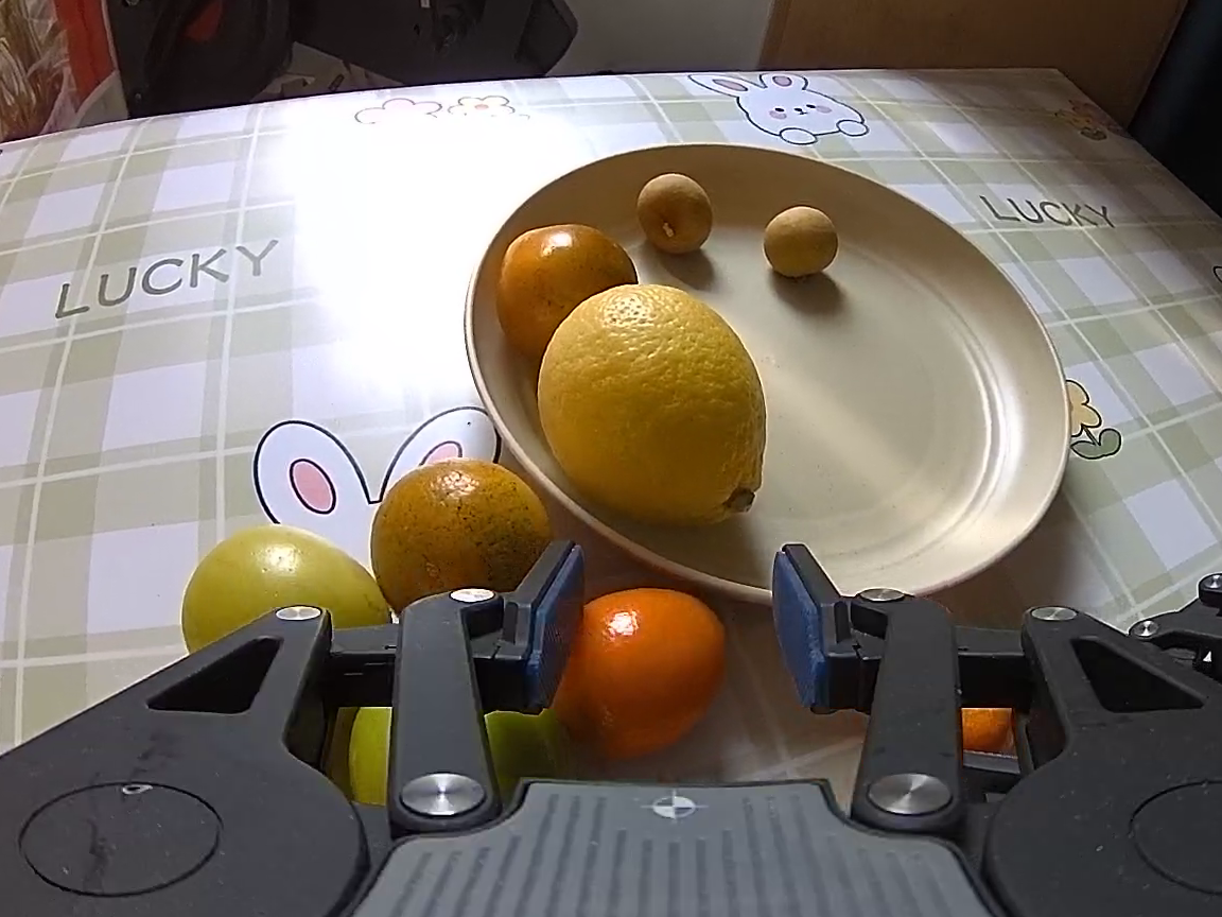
Edge to edge, how wide is the large lemon at (x=647, y=386)?
[a] 3 centimeters
[b] 5 centimeters
Answer: [b] 5 centimeters
Taking depth into account, what's the distance between the bright orange at (x=647, y=664) and the yellow-green fruit at (x=252, y=573)?
[a] 13 centimeters
[b] 21 centimeters
[c] 8 centimeters
[d] 5 centimeters
Answer: [c] 8 centimeters
From the camera, how far is the bright orange at (x=647, y=664)?
[a] 15 centimeters
[b] 152 centimeters
[c] 32 centimeters
[d] 70 centimeters
Answer: [a] 15 centimeters
Tell me how far into the scene the yellow-green fruit at (x=252, y=573) sits, measured from the camera.
[a] 14 centimeters
[b] 7 centimeters
Answer: [a] 14 centimeters
